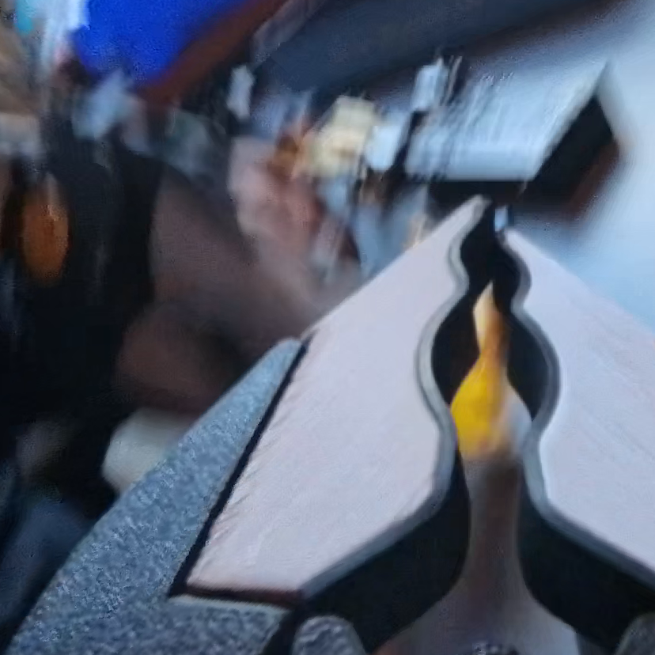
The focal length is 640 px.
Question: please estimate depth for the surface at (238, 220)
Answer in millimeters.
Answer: 197 mm

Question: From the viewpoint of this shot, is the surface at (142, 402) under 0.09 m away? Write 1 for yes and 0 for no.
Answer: 0

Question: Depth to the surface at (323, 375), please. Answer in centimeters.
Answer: 9.4 cm

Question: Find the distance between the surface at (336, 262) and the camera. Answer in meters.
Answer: 0.199 m

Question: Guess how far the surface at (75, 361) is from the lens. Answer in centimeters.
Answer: 23.8 cm

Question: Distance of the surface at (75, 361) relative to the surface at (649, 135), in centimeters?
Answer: 23.8 cm

